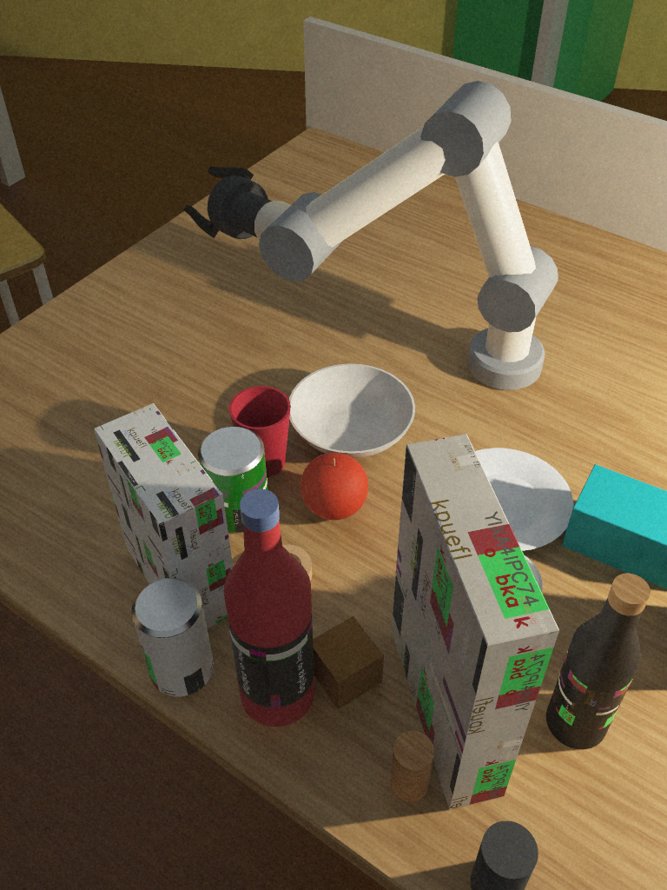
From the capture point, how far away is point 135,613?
849 millimetres

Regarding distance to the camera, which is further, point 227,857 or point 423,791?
point 227,857

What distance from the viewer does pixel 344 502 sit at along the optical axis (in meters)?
1.033

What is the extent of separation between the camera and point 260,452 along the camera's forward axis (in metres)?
1.005

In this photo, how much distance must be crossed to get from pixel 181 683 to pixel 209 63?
137.28 inches

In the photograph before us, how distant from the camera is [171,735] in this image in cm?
179.9

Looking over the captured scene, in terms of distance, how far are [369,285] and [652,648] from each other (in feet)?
2.268

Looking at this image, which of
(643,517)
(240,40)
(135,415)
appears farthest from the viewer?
(240,40)

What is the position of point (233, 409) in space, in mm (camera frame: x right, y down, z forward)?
(-119, -42, 1079)

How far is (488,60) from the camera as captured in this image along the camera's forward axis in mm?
3465

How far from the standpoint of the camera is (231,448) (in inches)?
39.68

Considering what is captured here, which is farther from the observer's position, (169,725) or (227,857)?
(227,857)

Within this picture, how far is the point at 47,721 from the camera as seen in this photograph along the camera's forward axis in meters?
1.820

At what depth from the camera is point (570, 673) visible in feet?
2.681

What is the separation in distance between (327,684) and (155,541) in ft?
0.735

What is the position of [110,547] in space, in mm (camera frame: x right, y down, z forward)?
(-258, 118, 1052)

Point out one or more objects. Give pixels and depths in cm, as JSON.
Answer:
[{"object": "cup", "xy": [264, 414], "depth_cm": 112.0}, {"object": "can", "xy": [174, 636], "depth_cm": 83.7}]

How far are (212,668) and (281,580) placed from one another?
230mm
